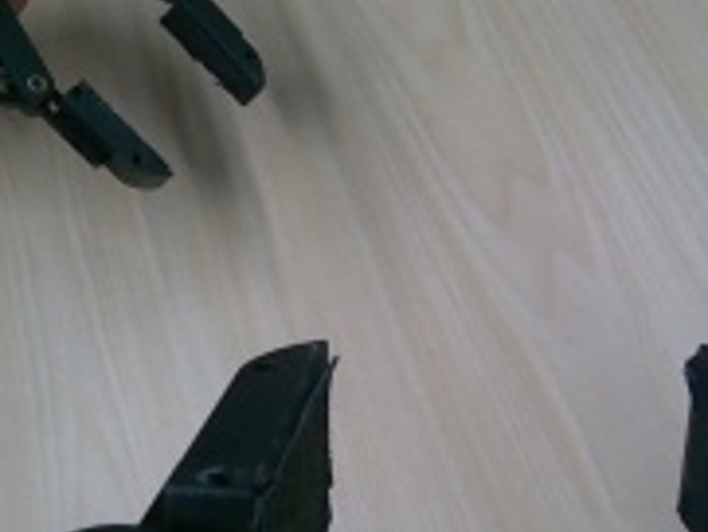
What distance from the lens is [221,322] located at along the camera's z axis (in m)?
0.320

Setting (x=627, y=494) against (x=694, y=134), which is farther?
(x=694, y=134)

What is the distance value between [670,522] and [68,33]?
330 millimetres

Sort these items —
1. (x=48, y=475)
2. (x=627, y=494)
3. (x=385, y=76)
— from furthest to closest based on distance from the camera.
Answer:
(x=385, y=76)
(x=48, y=475)
(x=627, y=494)

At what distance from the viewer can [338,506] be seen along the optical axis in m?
0.278

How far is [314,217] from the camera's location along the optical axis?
13.11 inches

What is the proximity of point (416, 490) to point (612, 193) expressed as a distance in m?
0.130

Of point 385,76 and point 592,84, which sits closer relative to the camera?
point 592,84

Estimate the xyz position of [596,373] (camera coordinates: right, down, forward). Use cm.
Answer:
(8.2, 3.6, 28.0)

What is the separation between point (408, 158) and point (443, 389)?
9.7 cm

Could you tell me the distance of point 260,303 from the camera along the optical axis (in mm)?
320

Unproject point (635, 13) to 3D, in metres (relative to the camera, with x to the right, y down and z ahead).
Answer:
(0.115, -0.102, 0.346)

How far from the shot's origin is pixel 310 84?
36.4cm

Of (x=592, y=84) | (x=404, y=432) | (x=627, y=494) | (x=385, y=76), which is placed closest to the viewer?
(x=627, y=494)

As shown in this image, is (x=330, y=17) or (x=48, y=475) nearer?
(x=48, y=475)

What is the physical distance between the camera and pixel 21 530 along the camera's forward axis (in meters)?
0.298

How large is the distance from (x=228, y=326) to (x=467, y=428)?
0.097m

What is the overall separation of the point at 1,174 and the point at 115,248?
0.069m

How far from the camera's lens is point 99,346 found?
12.85 inches

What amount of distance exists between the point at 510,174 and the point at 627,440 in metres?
0.111

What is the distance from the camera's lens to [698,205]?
0.301 meters

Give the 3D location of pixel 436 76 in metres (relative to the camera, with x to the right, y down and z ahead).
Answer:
(0.034, -0.076, 0.352)

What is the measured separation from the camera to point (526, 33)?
1.158ft
